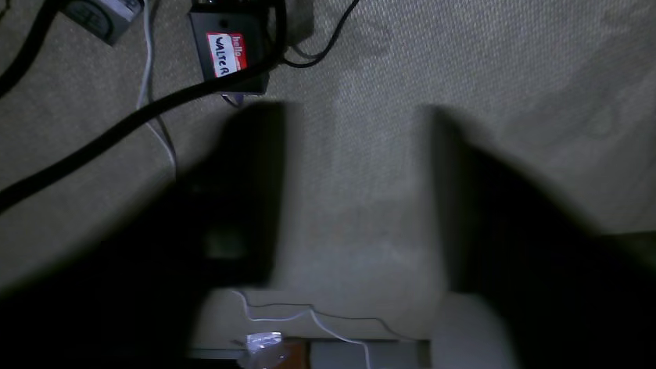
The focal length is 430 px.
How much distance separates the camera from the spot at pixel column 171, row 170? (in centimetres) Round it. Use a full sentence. The spot at pixel column 171, row 170 is at a depth of 90 centimetres.
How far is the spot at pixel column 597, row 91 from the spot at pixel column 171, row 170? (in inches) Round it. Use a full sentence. The distance separating the spot at pixel column 597, row 91 and the spot at pixel column 171, row 170 is roughly 33 inches.
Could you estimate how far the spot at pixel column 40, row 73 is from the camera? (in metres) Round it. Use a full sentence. The spot at pixel column 40, row 73 is at a depth of 0.73 metres.
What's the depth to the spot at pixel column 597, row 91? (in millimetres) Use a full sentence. The camera is separated from the spot at pixel column 597, row 91 by 740 millimetres.
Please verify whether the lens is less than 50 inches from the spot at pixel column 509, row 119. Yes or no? yes
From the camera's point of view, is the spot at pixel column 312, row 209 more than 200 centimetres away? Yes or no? no
